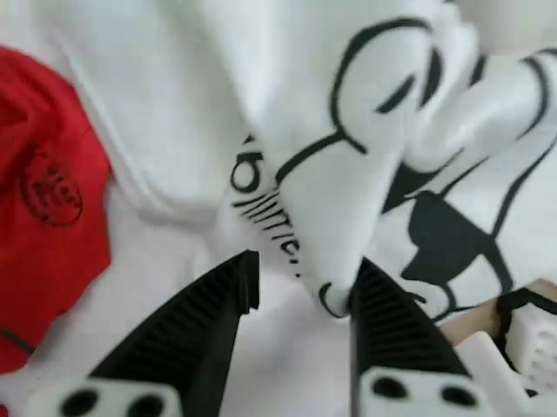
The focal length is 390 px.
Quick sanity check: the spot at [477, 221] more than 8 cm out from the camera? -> Yes
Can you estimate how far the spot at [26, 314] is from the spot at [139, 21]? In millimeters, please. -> About 136 mm
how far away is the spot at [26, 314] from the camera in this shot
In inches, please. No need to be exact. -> About 7 in
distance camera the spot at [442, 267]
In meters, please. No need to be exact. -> About 0.17 m
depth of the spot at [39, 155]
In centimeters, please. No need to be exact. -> About 16 cm
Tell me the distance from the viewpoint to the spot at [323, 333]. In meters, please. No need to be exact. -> About 0.21 m
